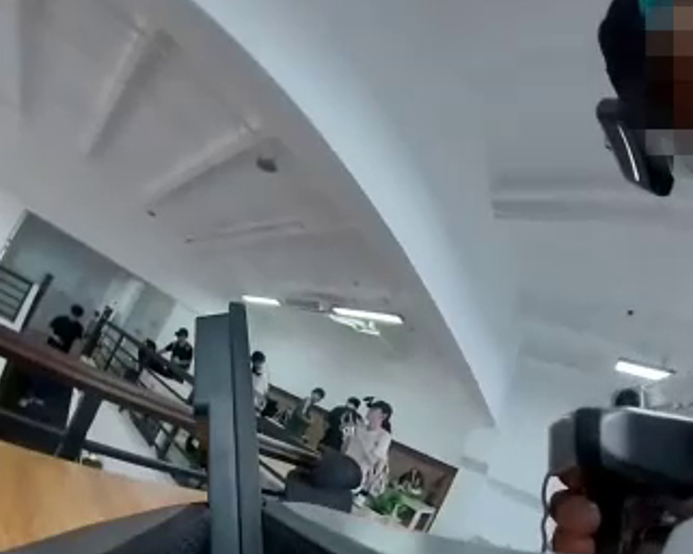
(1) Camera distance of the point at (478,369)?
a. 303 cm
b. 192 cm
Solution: a. 303 cm
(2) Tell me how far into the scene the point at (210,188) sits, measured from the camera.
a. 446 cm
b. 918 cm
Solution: a. 446 cm
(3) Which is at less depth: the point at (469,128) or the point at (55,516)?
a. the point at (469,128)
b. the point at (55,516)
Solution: b. the point at (55,516)
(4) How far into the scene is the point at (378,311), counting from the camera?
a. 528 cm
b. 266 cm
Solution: a. 528 cm
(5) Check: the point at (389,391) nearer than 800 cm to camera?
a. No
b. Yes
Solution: b. Yes
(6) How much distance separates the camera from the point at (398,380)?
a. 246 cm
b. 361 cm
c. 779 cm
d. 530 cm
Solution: d. 530 cm
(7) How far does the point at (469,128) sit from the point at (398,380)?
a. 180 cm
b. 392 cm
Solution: b. 392 cm
